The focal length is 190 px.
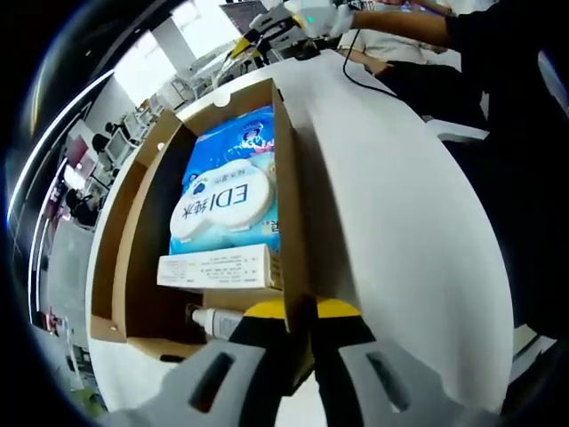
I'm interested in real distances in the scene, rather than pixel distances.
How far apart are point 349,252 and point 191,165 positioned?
0.223 meters

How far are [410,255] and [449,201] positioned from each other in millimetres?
79

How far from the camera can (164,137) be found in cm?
24.6

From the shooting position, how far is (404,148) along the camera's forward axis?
0.198 m

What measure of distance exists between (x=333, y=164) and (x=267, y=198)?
0.113m

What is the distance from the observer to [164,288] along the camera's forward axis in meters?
0.147

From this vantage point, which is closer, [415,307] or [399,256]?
[415,307]

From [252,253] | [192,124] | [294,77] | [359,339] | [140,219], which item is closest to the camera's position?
[359,339]

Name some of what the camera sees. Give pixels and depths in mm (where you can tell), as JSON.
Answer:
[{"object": "white table", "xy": [400, 230], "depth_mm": 158}, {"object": "open brown shoe box", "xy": [133, 230]}, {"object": "white bottle", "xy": [212, 320], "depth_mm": 129}, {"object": "small white carton", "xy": [218, 267], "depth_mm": 115}, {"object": "black cable", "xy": [361, 84]}, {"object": "blue wipes pack", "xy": [227, 191], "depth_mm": 148}]

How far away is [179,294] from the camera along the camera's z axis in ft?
0.526

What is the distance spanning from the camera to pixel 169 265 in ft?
0.428

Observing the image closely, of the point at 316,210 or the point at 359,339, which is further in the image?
the point at 316,210

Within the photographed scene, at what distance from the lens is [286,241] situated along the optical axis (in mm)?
109

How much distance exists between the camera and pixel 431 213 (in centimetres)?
15.4

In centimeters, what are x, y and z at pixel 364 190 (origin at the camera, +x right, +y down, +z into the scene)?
(6.9, -2.6, 18.8)

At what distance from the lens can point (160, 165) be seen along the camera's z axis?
18.4 centimetres

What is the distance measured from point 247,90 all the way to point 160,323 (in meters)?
0.301

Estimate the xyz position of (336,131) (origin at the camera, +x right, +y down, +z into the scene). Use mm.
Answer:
(53, -118, 241)
